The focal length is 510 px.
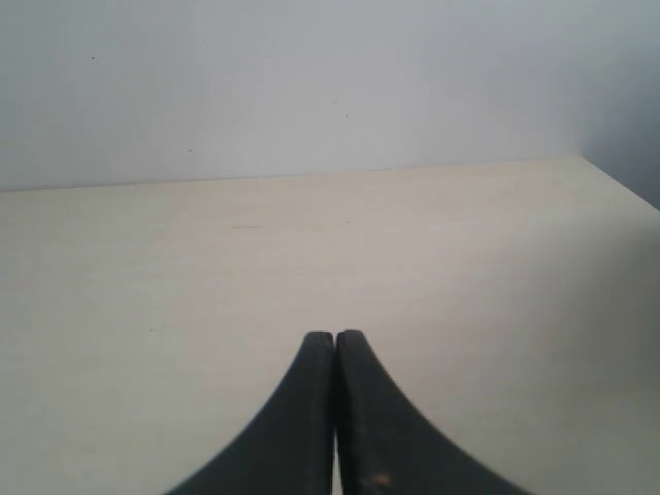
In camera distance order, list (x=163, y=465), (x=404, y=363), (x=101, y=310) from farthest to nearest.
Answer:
(x=101, y=310) > (x=404, y=363) > (x=163, y=465)

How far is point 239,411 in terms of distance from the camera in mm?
349

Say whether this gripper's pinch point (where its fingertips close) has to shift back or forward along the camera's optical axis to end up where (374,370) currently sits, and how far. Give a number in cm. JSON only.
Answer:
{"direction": "back", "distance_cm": 2.4}

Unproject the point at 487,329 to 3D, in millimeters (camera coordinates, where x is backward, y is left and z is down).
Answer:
(-418, -130, 83)

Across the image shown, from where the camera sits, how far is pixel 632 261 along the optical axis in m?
0.50

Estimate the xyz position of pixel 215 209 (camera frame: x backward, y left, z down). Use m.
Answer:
(-0.611, 0.136, -0.022)

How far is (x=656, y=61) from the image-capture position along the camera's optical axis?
0.68 metres

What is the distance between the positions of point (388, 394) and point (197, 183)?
62.8 centimetres

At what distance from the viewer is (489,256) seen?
20.26 inches

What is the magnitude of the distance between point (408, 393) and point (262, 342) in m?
0.12

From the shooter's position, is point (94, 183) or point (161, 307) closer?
point (161, 307)

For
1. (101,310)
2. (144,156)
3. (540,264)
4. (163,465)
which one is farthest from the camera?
(144,156)

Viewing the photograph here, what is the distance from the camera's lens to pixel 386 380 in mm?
93

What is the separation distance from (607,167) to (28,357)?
30.25 inches

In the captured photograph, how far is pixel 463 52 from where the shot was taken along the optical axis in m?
0.64

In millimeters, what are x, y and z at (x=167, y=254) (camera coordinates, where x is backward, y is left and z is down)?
(-525, 166, 27)

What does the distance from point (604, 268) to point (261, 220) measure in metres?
0.36

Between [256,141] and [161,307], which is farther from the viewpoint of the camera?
[256,141]

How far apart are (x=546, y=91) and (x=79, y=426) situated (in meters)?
0.65

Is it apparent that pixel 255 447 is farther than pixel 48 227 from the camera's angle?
No

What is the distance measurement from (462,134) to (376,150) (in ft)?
0.39

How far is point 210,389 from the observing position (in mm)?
366

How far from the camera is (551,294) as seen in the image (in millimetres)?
458

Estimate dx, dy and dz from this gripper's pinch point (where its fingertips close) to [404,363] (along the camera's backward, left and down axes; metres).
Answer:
(-0.266, -0.056, 0.069)

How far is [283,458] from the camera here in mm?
69

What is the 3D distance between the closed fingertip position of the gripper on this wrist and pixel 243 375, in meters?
0.28

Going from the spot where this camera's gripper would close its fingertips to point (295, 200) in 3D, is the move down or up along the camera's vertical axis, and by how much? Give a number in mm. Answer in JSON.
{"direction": "up", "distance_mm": 68}
